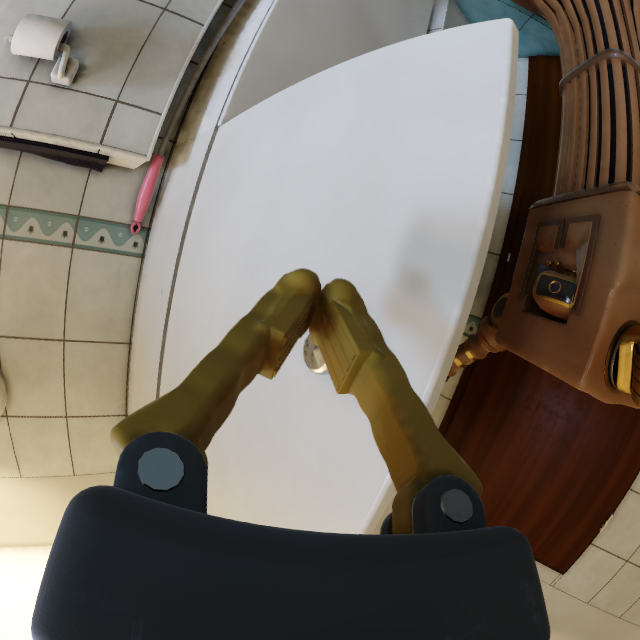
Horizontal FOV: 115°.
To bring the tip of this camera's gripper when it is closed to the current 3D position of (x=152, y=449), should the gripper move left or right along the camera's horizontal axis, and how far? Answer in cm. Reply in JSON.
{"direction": "left", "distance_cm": 3.0}

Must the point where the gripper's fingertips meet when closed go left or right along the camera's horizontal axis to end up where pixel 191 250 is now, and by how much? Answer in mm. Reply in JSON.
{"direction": "left", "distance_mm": 217}

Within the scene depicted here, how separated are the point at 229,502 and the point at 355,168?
372mm

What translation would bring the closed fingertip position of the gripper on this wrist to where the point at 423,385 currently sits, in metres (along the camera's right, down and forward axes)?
(0.057, 0.043, 0.026)

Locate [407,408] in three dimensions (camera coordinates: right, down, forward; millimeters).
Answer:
(25, 25, 86)

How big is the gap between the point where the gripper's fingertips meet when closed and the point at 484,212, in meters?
0.099

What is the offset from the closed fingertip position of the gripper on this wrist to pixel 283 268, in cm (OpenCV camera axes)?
(-3.0, -3.7, 13.9)

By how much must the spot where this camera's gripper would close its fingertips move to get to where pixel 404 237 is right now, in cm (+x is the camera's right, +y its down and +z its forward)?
(5.2, -4.1, 4.4)

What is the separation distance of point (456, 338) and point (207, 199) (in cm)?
45.7

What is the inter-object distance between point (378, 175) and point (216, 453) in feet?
1.151

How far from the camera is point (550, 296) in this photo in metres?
0.444

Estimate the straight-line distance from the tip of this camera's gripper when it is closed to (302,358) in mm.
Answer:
114

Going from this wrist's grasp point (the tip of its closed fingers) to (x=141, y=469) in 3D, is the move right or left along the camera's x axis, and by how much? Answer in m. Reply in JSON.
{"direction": "left", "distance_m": 0.031}

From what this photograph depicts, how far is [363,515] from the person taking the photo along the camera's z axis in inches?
7.07

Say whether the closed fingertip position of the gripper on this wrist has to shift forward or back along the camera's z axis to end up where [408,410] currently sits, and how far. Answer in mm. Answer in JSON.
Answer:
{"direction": "back", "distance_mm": 50}

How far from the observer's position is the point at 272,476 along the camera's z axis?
0.855ft

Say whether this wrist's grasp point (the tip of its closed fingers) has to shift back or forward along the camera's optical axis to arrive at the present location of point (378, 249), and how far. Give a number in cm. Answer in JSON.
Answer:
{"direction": "forward", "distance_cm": 5.9}

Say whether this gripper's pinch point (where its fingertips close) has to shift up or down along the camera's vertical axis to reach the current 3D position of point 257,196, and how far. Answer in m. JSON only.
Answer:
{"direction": "up", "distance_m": 0.130}

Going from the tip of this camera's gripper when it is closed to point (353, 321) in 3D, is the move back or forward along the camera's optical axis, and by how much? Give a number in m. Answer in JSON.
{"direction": "back", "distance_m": 0.024}

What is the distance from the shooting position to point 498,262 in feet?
3.374
